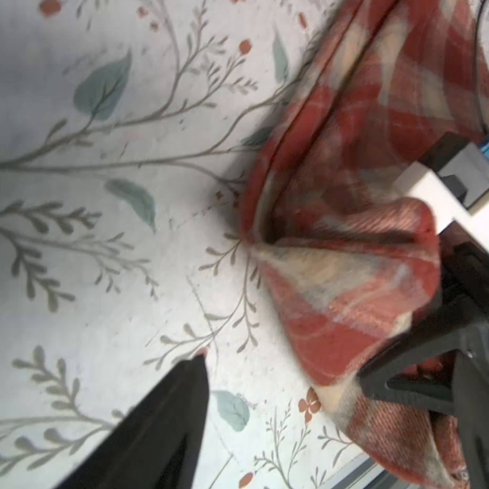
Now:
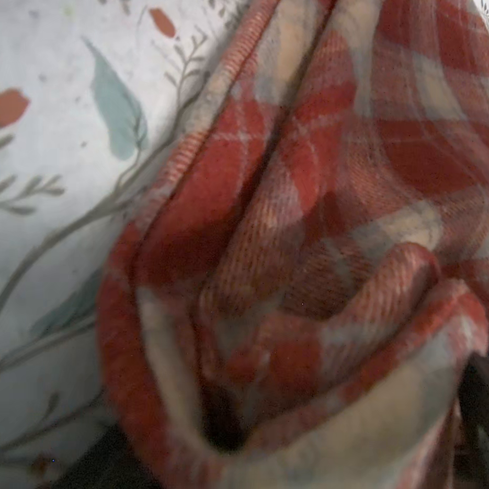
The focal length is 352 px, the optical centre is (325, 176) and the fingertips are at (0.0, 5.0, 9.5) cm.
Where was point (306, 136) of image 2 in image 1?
[349, 110]
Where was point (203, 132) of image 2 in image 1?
[304, 99]
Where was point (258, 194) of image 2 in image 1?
[322, 135]
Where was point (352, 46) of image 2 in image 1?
[383, 61]
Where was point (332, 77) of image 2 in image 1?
[368, 79]
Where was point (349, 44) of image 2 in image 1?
[381, 60]
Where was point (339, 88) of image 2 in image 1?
[371, 86]
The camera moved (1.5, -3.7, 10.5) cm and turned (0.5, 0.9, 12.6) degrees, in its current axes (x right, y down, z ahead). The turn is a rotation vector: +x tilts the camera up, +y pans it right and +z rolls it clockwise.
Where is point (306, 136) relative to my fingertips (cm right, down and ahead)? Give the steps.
In image 1: (349, 110)
Lens distortion: small, but non-square pixels can throw off triangulation
Depth ≈ 12.6 cm
Right of the camera = (x - centre x) * depth / focal length = (306 - 325) * 12.6 / 352 = -0.7 cm
Down from the camera = (y - centre y) * depth / focal length = (136 - 176) * 12.6 / 352 = -1.4 cm
From the fingertips = (right, down, depth) - fingertips = (-0.7, -1.4, 12.6) - (0.0, 5.0, 9.5) = (-0.7, -6.4, 3.1) cm
If I closed now, would that point be between the fingertips? no
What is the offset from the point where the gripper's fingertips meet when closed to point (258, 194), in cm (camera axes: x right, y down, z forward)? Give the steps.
In image 1: (322, 135)
Lens distortion: small, but non-square pixels can throw off triangulation
Depth ≈ 11.4 cm
Right of the camera = (x - centre x) * depth / focal length = (258 - 325) * 11.4 / 352 = -2.2 cm
Down from the camera = (y - centre y) * depth / focal length = (194 - 176) * 11.4 / 352 = 0.6 cm
From the fingertips = (right, down, depth) - fingertips = (-2.2, 0.6, 11.4) - (0.0, 5.0, 9.5) = (-2.2, -4.4, 1.9) cm
If I closed now, would that point be between the fingertips? no
